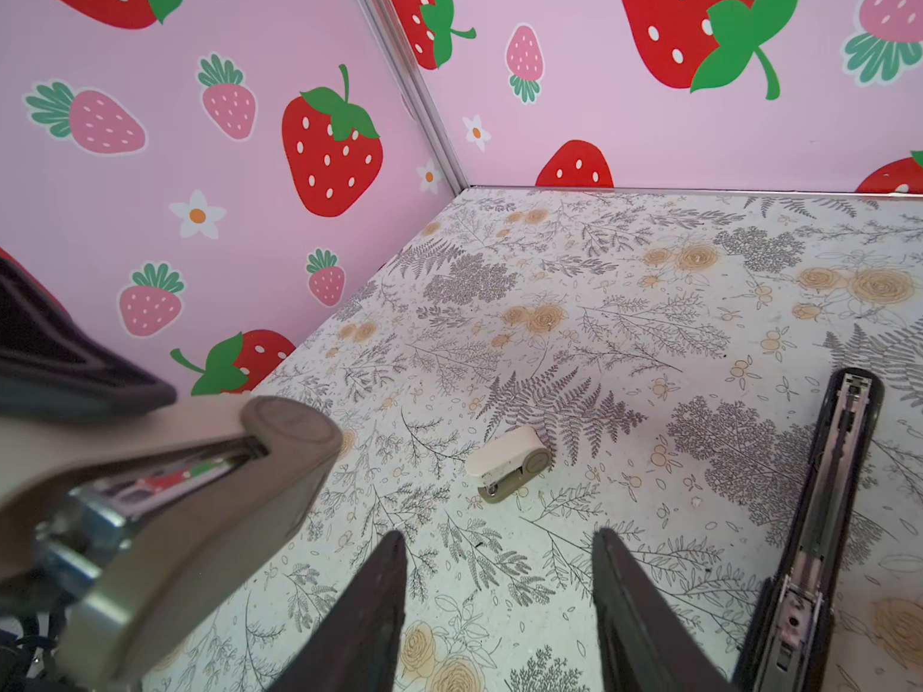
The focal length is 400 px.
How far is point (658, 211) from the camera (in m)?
0.505
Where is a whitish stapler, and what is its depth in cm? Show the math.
Position in the image: (512, 460)
Opposite edges: (480, 482), (538, 438)
Span in pixels = sqrt((538 - 480)**2 + (482 - 438)**2) = 73 px
Physical span ~ 5.5 cm
Distance from the camera = focal length * physical span / span in pixels = 400 * 5.5 / 73 = 30.1 cm
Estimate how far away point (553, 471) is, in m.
0.327
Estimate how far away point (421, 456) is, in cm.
38.9
